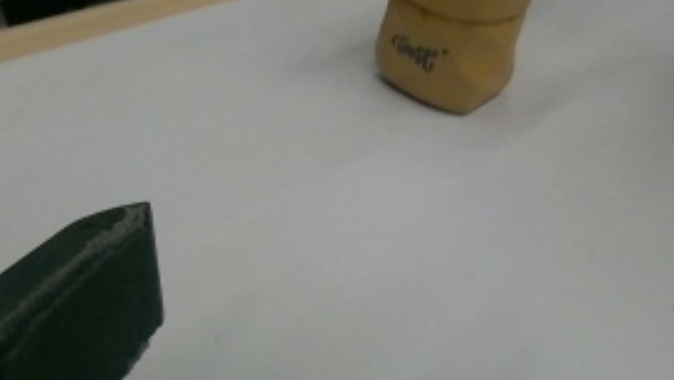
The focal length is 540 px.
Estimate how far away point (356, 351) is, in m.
0.195
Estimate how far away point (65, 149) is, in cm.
26.8
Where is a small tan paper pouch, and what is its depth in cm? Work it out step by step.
Location: (450, 25)
Opposite edges: (385, 10), (514, 42)
Apparent size = √((514 − 385)² + (42 − 10)²) = 133 px
Physical size ≈ 7.7 cm
Distance = focal length × physical size ÷ apparent size = 540 × 7.7 ÷ 133 = 31.3 cm
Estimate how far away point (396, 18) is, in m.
0.309
